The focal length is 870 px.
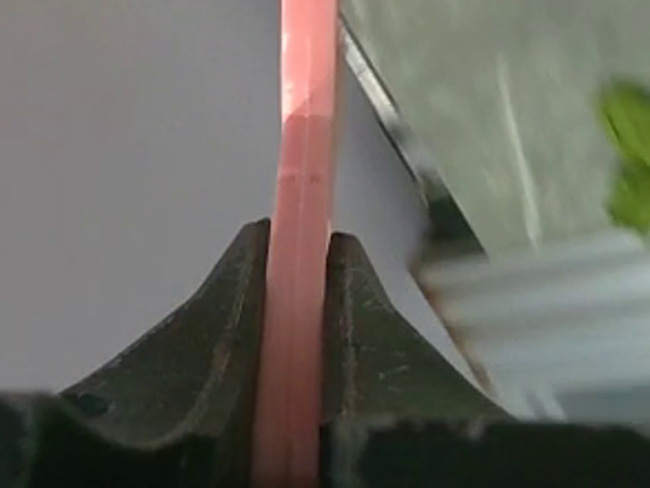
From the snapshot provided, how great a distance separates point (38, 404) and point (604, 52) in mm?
364

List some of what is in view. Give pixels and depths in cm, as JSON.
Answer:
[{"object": "thin red-pink strip", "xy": [311, 7], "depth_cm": 14.4}]

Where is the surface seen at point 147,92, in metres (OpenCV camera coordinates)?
(-0.077, -0.067, 0.377)

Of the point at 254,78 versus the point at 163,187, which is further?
the point at 254,78

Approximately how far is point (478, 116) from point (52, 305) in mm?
213

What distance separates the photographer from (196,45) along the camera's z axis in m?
0.401

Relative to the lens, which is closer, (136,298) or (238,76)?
(136,298)

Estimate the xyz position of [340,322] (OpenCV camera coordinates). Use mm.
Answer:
(2, 9, 101)

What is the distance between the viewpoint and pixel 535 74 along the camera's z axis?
0.387 metres

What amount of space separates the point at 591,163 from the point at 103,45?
0.226 metres

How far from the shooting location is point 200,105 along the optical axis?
396mm

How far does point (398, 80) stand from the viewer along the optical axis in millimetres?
427

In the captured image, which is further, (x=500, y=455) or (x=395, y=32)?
(x=395, y=32)

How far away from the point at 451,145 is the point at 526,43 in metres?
0.072

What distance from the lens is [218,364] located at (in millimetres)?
88

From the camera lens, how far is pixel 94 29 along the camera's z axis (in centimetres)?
36.2

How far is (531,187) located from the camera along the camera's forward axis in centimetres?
42.6

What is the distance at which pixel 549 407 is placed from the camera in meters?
0.507
